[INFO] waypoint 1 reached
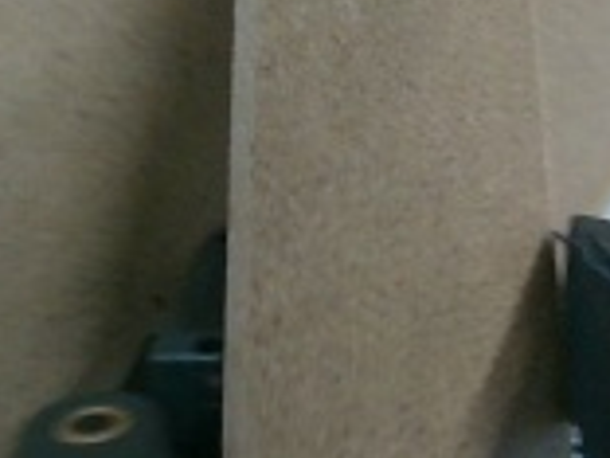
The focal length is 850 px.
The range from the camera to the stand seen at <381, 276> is 8.1 centimeters.
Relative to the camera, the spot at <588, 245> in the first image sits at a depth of 8.9 centimeters.
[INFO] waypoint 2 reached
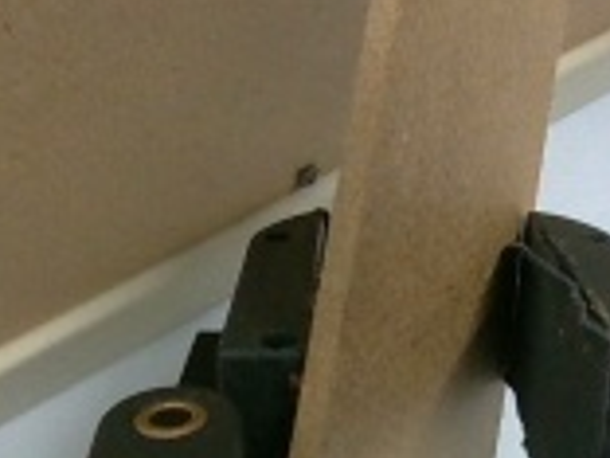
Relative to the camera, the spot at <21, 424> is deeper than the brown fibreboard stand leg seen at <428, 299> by 9.8 centimeters.
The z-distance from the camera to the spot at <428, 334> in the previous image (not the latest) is 8.2 centimeters.
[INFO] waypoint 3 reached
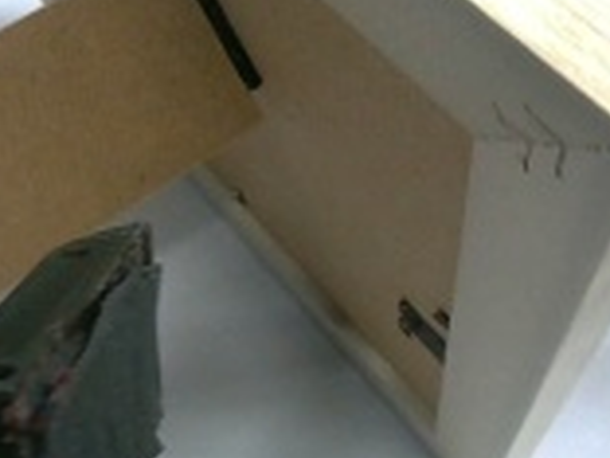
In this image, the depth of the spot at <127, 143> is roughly 18.5 centimeters.
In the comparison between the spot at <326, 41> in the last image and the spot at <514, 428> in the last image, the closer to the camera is the spot at <326, 41> in the last image.
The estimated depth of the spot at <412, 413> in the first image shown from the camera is 7.9 centimeters.
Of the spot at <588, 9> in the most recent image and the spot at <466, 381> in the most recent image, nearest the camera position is the spot at <588, 9> in the most recent image.
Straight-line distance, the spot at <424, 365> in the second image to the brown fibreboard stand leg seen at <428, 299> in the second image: 0.7 centimeters.
